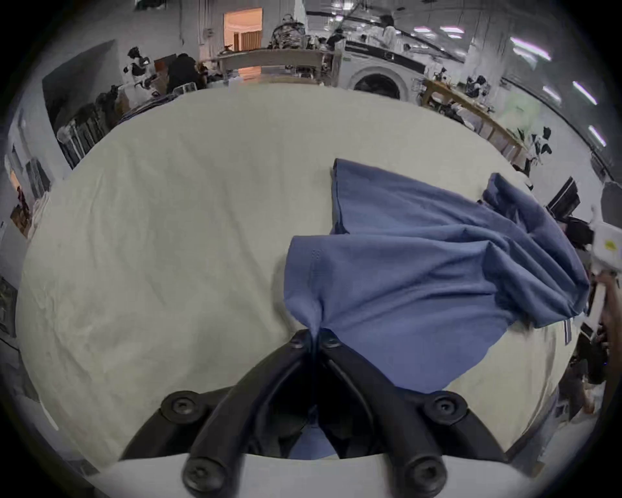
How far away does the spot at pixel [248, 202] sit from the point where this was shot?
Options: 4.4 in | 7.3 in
7.3 in
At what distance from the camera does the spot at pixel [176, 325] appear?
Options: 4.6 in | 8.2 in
4.6 in
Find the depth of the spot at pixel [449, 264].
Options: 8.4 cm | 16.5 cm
16.5 cm
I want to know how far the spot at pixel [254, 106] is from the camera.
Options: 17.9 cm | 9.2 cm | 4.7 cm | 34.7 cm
34.7 cm
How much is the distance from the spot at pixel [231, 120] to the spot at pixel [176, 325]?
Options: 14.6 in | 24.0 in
14.6 in
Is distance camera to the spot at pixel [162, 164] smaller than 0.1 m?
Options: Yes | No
No
